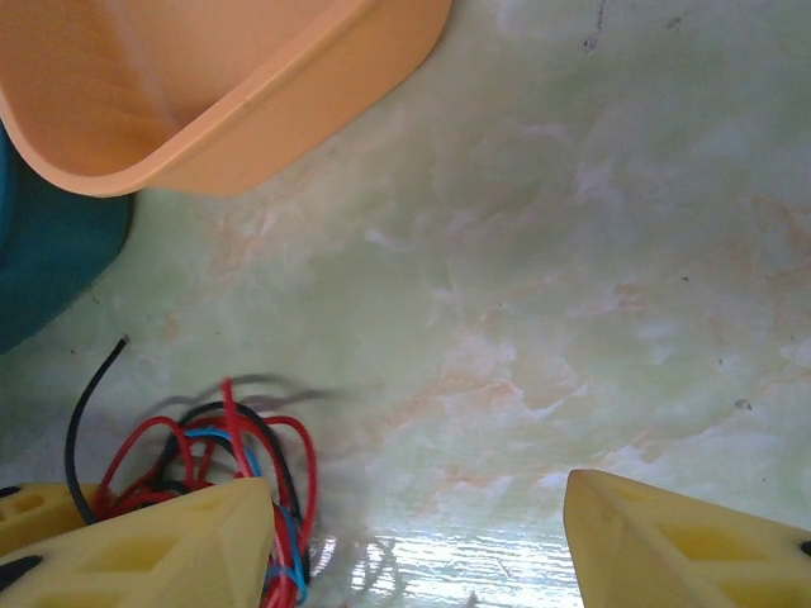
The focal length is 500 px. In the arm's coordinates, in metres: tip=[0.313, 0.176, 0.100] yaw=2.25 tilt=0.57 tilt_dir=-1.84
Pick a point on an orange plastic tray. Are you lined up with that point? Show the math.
Orange plastic tray: at (198, 95)
Where the gripper would land: (504, 411)
Error right in the picture ≈ -0.125 m
Error up in the picture ≈ 0.132 m
Picture right, in the arm's axes = (cos(yaw), sin(yaw)) = (cos(2.25), sin(2.25)) = (-0.628, 0.778)
Picture up, in the arm's axes = (-sin(yaw), cos(yaw)) = (-0.778, -0.628)
Move = error right × picture right + error up × picture up = -0.125 × (-0.628, 0.778) + 0.132 × (-0.778, -0.628) = (-0.024, -0.180) m
Target = tip + move = (0.313, 0.176) + (-0.024, -0.180) = (0.289, -0.004) m
Length of the move = √((-0.024)² + (-0.180)²) = 0.182 m
Lined up (within 0.02 m)? 0.182 ≥ 0.02, so no
